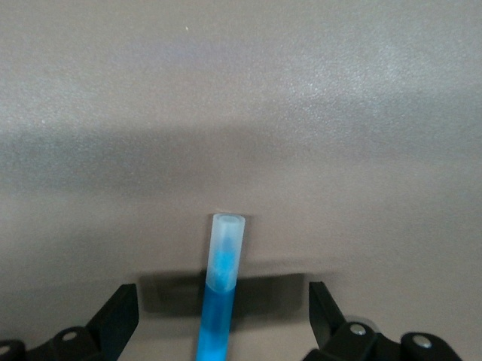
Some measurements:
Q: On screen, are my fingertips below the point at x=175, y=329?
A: No
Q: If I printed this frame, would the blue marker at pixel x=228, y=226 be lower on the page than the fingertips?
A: No
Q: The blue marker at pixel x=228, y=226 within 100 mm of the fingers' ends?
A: Yes
